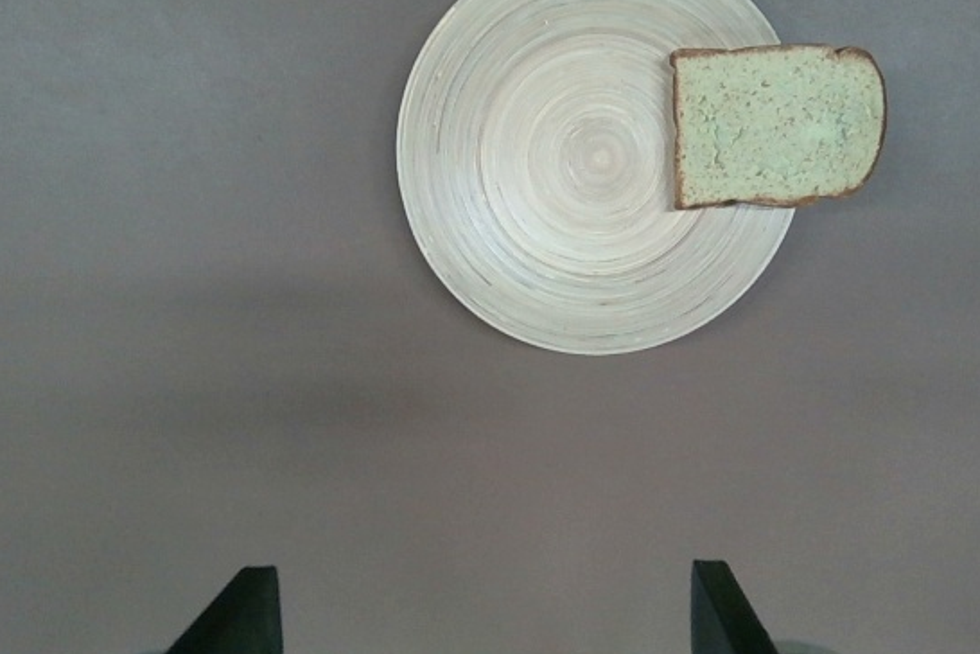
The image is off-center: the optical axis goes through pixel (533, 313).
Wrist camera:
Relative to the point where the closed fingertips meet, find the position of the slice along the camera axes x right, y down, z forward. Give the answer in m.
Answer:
[0.182, -0.194, 0.325]
